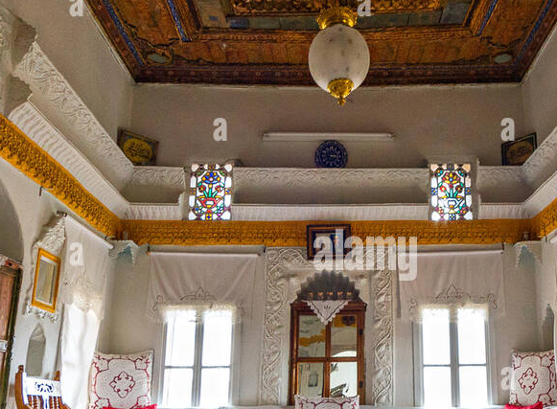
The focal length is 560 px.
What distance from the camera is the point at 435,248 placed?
724 cm

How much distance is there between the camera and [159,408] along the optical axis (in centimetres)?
678

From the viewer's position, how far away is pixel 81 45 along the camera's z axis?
23.3ft

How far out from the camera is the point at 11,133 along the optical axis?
553 cm

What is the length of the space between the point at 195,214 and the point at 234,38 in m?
2.30

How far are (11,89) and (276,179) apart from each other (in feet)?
11.0

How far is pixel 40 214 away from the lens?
602cm

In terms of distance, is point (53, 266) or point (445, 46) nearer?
point (53, 266)

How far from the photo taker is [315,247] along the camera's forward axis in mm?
7359

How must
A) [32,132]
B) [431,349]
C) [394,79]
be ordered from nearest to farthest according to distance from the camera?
[32,132], [431,349], [394,79]

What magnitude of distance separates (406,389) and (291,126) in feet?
12.9

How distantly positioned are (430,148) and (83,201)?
445 centimetres

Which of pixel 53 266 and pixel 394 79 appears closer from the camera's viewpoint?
pixel 53 266

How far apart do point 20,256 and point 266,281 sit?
286 centimetres

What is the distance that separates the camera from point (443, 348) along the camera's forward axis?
685 centimetres

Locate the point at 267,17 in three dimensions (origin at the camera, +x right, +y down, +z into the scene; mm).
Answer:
(-60, -2221, 7468)

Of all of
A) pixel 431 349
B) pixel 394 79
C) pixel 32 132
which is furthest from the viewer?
pixel 394 79

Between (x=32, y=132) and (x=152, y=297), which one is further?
(x=152, y=297)

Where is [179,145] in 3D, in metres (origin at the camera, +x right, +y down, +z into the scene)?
(-1.29, -0.75, 8.26)

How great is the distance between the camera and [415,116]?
26.2 ft

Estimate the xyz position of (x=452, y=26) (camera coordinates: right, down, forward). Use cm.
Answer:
(221, -219, 725)

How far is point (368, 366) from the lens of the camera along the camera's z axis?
268 inches

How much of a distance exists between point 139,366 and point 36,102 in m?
3.08
